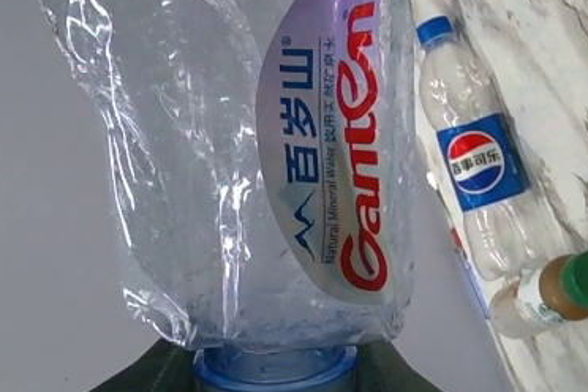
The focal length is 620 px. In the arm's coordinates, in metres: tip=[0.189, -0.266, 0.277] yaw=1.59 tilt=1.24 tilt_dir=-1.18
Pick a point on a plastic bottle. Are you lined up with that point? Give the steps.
Plastic bottle: pixel (229, 15)
Spot straight below the gripper: right of the image
Error right in the image ≈ -0.035 m
Error up in the image ≈ 0.068 m
Image right, in the arm's axes = (cos(yaw), sin(yaw)) = (cos(1.59), sin(1.59)) = (-0.019, 1.000)
Image up, in the arm's axes = (-sin(yaw), cos(yaw)) = (-1.000, -0.019)
Move = error right × image right + error up × image up = -0.035 × (-0.019, 1.000) + 0.068 × (-1.000, -0.019) = (-0.067, -0.036) m
Goal = tip + move = (0.189, -0.266) + (-0.067, -0.036) = (0.122, -0.302) m
Length of the move = √((-0.067)² + (-0.036)²) = 0.076 m
Lined up (within 0.02 m)? 0.076 ≥ 0.02, so no
